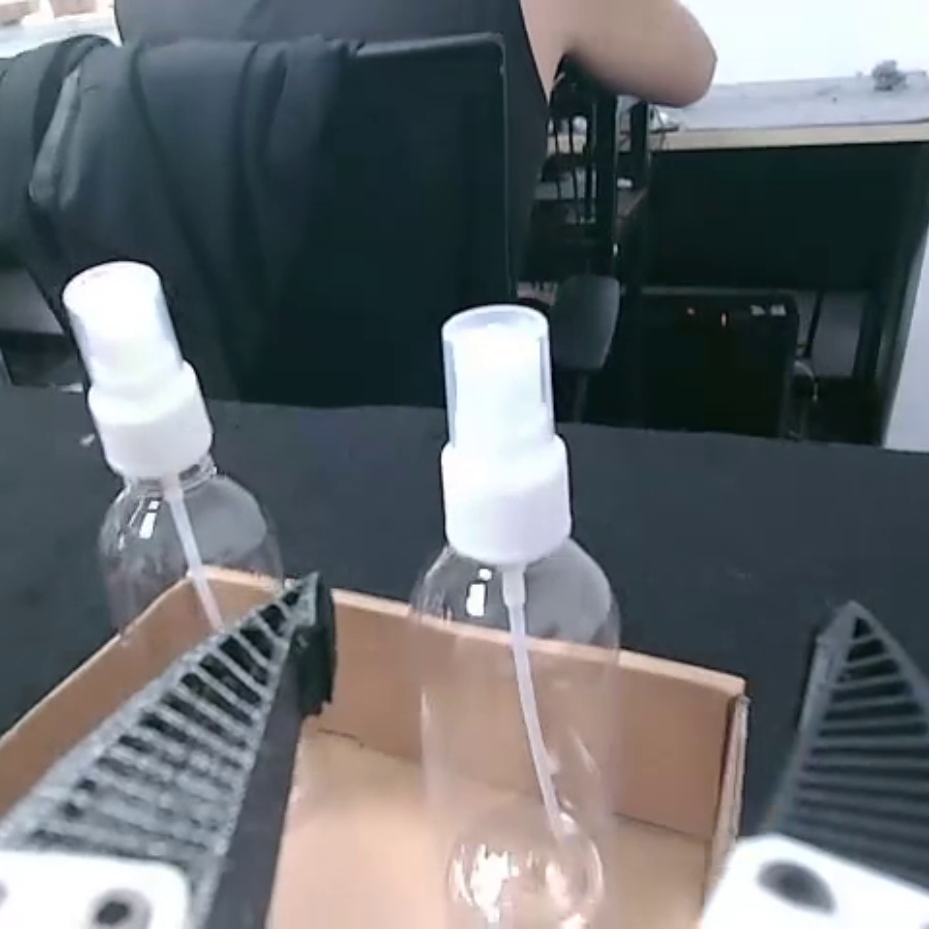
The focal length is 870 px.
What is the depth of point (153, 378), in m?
0.176
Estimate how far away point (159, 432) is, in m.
0.180
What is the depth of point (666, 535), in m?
0.314
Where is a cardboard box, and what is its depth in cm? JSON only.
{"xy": [359, 860], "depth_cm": 21.1}
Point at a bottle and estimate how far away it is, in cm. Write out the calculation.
Position in the image: (182, 521)
Opposite edges: (131, 264), (199, 608)
Size in pixels = √((199 − 131)² + (608 − 264)²) = 351 px
Physical size ≈ 7.4 cm
Depth = focal length × physical size / size in pixels = 870 × 7.4 / 351 = 18.3 cm
